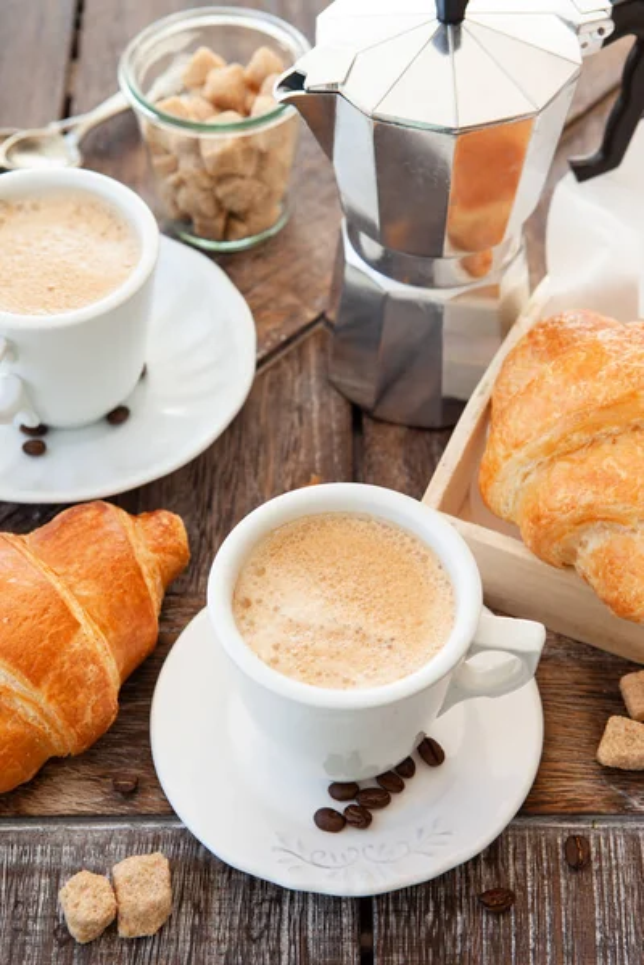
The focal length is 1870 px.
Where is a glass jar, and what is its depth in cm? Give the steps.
Pixel: (226, 142)
Edge pixels: (197, 10), (235, 248)
Size in pixels = sqrt((235 - 197)^2 + (248 - 10)^2) = 241 px
Actual size ≈ 10.8 cm
Distance = focal length * actual size / size in pixels = 1870 * 10.8 / 241 = 83.8 cm
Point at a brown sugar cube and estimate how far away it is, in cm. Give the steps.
Pixel: (142, 893)
Edge pixels: (139, 936), (145, 854)
Size in pixels = sqrt((145 - 139)^2 + (936 - 854)^2) = 82 px
Actual size ≈ 2.7 cm
Distance = focal length * actual size / size in pixels = 1870 * 2.7 / 82 = 61.6 cm
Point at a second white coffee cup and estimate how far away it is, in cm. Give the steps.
Pixel: (379, 708)
Edge pixels: (211, 621), (533, 673)
Size in pixels = sqrt((533 - 211)^2 + (673 - 621)^2) = 326 px
Actual size ≈ 10.7 cm
Distance = focal length * actual size / size in pixels = 1870 * 10.7 / 326 = 61.4 cm
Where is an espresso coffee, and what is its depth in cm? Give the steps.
Pixel: (343, 602)
Edge pixels: (234, 594), (453, 610)
Size in pixels = sqrt((453 - 234)^2 + (610 - 594)^2) = 220 px
Actual size ≈ 7.3 cm
Distance = focal length * actual size / size in pixels = 1870 * 7.3 / 220 = 62.0 cm
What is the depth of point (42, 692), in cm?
64.2
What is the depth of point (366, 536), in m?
0.64
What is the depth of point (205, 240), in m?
0.85
